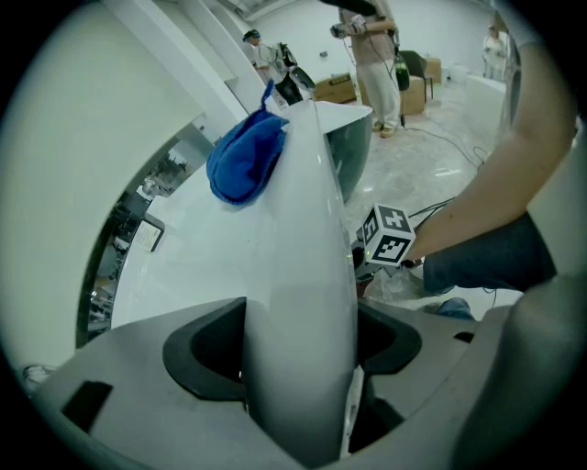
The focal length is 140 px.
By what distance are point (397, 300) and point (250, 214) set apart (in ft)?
2.536

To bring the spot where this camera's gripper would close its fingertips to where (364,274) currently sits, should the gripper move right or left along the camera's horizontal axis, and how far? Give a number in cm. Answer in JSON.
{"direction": "right", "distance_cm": 13.5}

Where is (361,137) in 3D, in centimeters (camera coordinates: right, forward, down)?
(22.0, 38.1, -32.1)

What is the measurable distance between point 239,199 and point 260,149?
45 millimetres

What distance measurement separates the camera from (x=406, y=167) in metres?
0.860

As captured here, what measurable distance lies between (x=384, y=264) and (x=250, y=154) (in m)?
0.249

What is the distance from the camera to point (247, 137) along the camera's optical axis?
77 millimetres

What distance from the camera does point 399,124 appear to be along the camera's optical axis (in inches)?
42.68

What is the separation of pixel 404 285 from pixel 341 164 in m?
0.648

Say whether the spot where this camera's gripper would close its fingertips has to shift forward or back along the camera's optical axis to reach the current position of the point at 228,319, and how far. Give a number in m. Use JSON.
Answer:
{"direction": "back", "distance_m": 0.047}

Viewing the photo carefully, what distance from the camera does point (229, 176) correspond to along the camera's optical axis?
9.4cm

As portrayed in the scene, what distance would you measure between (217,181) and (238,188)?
0.019 meters

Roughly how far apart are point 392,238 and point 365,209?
30.12 inches

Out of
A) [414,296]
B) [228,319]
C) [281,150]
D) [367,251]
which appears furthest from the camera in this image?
[414,296]

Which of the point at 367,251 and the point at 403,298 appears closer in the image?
the point at 367,251

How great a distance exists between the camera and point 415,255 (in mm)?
219

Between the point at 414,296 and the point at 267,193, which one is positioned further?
the point at 414,296

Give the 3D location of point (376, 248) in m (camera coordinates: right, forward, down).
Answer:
(0.123, 0.193, 0.023)

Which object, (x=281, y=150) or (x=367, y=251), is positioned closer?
(x=281, y=150)

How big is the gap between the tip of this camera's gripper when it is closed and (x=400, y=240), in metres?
0.167

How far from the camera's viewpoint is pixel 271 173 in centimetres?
10.7

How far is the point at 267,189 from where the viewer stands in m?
0.109

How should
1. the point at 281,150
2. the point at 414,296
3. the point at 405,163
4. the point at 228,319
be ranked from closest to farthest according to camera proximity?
the point at 228,319 → the point at 281,150 → the point at 414,296 → the point at 405,163

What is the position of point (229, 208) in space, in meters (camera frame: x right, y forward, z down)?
(-0.068, 0.134, -0.026)

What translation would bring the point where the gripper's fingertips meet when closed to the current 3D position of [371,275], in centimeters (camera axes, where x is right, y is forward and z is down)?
(15.3, 15.5, 3.6)

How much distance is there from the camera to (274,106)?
4.288ft

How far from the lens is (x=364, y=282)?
0.948 feet
